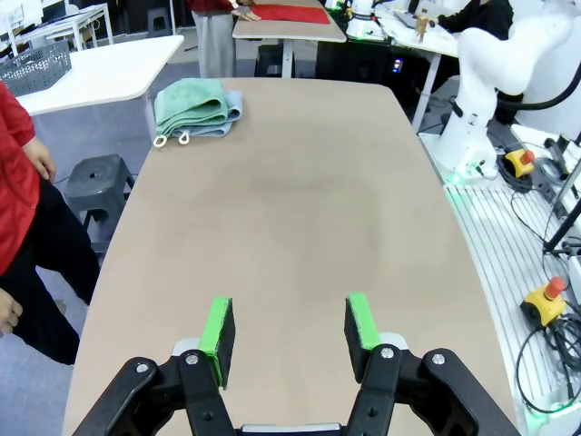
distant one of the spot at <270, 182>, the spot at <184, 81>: The spot at <184, 81>.
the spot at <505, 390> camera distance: 34.7 centimetres.
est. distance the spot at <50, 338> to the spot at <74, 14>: 372.4 centimetres.
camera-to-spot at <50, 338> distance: 67.7 centimetres.
